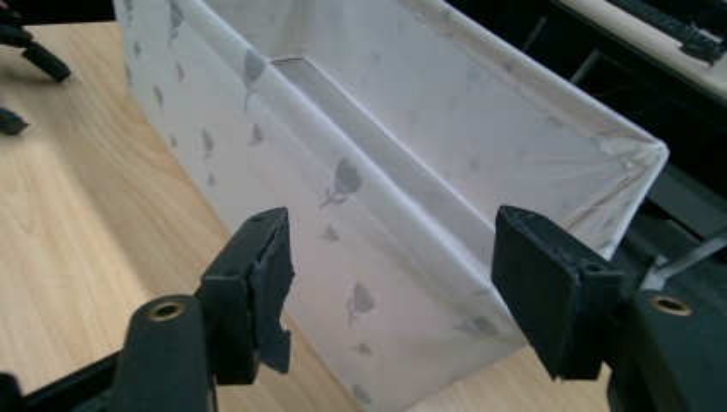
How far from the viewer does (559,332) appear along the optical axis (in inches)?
2.91

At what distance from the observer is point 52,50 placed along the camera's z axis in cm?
45.5

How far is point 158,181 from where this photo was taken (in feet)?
1.24

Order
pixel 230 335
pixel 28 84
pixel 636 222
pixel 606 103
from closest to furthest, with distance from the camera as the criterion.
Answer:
pixel 230 335 < pixel 28 84 < pixel 606 103 < pixel 636 222

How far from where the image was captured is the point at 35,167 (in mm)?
348

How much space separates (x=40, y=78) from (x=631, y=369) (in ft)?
1.89

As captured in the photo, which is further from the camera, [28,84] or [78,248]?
[28,84]

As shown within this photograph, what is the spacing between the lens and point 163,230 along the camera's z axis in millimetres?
343

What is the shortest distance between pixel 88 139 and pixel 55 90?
0.09m

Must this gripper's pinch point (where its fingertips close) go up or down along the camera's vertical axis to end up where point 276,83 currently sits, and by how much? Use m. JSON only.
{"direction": "up", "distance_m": 0.077}

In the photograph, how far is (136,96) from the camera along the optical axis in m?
0.41

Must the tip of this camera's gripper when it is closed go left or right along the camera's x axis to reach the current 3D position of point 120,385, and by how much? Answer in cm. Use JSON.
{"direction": "left", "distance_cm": 4.1}

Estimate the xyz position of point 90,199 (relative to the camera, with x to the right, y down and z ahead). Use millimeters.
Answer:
(-253, -5, 342)

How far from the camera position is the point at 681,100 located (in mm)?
843

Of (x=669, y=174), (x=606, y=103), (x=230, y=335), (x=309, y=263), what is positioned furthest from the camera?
(x=606, y=103)

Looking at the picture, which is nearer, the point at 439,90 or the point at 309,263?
the point at 309,263

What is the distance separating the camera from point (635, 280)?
1549mm

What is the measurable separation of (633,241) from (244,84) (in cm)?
200.1

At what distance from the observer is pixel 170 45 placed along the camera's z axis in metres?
0.28

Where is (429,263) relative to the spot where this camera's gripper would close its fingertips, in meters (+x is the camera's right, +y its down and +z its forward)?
(0.022, 0.021, 0.063)

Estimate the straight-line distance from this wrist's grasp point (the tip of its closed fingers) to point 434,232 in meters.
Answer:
0.06

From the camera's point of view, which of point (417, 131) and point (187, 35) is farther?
point (417, 131)

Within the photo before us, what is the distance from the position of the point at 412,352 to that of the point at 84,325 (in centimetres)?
24.5

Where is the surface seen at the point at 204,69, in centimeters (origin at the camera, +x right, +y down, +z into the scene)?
(-11.1, -9.5, 26.0)

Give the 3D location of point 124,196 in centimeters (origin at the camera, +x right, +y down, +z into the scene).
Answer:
(-22.8, -0.9, 35.5)

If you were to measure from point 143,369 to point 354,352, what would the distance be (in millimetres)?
225

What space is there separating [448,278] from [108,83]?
1.569 ft
